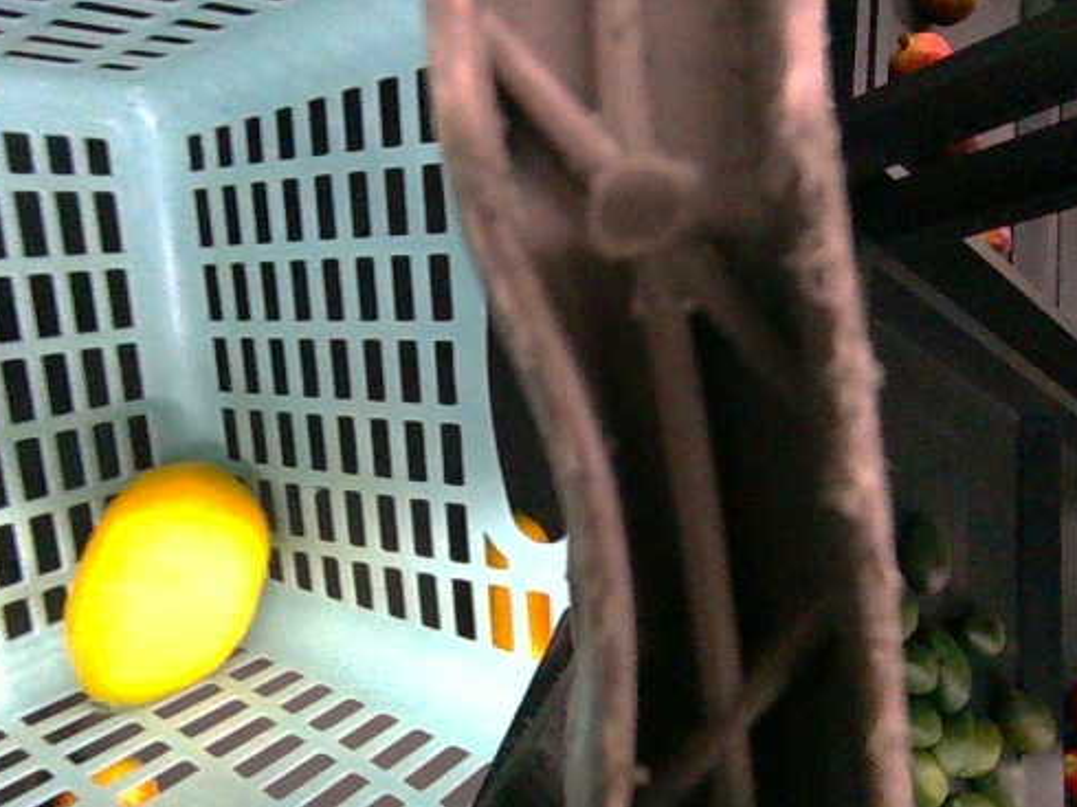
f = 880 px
Operator: Is the small bright yellow oval lemon's width under 13 cm?
Robot: yes
Operator: What is the maximum extent of the small bright yellow oval lemon? Round it.
Robot: ~9 cm
